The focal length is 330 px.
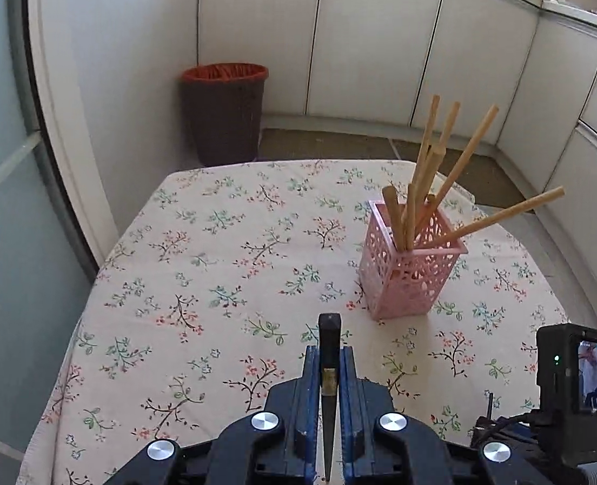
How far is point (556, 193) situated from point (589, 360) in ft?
0.445

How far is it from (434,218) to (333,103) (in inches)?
38.35

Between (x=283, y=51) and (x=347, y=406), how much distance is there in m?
1.177

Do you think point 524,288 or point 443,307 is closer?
point 443,307

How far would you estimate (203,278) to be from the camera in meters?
0.367

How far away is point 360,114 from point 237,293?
40.85 inches

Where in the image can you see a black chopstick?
(330,333)

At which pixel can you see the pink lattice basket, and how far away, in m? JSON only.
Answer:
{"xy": [408, 274], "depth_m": 0.289}

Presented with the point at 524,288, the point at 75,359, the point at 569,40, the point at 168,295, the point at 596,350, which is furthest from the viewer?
the point at 569,40

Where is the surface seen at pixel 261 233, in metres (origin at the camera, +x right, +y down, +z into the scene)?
(-0.047, -0.012, 0.425)

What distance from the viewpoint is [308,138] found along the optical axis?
1212 millimetres

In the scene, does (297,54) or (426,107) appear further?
(426,107)

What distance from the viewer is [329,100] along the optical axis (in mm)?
1151

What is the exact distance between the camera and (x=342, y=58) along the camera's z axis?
1031 mm

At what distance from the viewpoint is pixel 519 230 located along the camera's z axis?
91.9 centimetres

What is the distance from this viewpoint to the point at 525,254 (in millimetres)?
433

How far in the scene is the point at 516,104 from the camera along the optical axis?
3.419 ft

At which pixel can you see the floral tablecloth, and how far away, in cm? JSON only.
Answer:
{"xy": [202, 274], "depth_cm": 37.2}

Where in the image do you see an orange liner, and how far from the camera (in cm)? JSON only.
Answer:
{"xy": [231, 71], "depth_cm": 100.2}

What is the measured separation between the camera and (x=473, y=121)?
1.155 meters

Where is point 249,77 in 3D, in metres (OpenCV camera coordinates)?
(-0.143, -0.458, 0.839)
